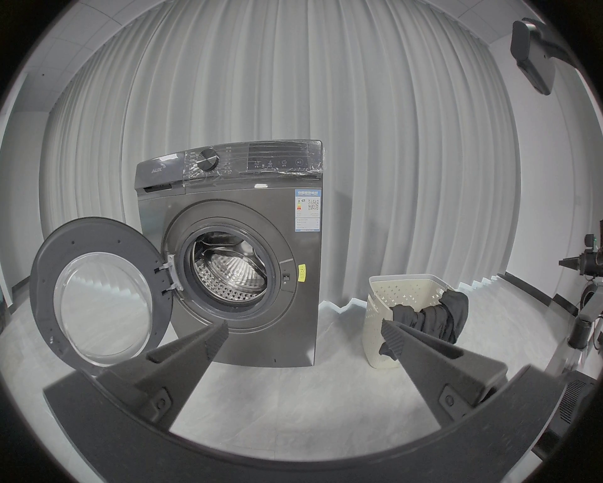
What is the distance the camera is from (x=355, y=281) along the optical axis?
41.30 inches

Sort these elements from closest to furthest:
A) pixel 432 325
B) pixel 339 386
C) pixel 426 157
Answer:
pixel 432 325 → pixel 339 386 → pixel 426 157

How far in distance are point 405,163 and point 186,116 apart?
4.370 ft

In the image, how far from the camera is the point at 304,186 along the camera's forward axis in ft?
1.367

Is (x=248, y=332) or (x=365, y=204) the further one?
(x=365, y=204)

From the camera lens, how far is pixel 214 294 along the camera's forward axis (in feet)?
1.918

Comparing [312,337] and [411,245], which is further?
[411,245]

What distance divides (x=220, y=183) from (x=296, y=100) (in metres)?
0.739

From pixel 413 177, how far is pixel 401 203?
182 millimetres

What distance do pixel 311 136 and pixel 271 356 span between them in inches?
40.00

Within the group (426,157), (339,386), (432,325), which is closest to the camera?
(432,325)

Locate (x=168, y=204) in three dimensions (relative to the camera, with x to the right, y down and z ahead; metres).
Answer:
(-0.404, -0.114, 0.409)

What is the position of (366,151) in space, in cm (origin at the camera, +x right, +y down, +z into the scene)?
(37.4, -50.9, 81.6)

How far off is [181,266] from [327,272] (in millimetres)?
809

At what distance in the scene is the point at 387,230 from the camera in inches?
34.86

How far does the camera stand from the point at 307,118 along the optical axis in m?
0.729

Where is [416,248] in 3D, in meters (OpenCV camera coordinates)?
(0.739, 0.048, 0.912)

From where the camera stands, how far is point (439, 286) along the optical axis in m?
0.632

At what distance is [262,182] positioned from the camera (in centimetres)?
40.7

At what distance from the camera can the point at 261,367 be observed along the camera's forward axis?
0.613 meters

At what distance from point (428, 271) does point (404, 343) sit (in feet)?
4.078

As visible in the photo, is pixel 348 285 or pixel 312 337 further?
pixel 348 285

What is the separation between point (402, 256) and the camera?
95.2 cm
